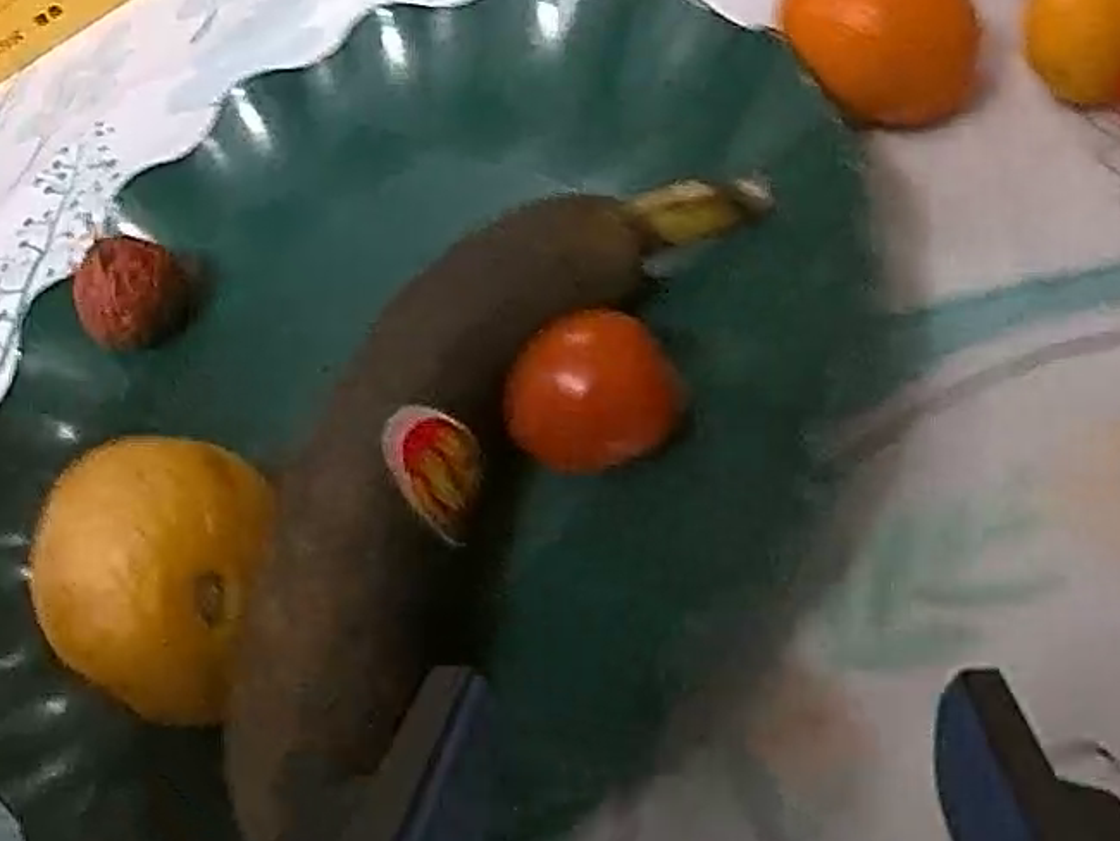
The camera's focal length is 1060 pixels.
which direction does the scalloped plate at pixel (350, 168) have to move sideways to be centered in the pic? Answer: Right
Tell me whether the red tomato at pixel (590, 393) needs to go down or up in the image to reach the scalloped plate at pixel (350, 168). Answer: Up
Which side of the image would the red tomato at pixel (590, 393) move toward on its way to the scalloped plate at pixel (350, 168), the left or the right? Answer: Left
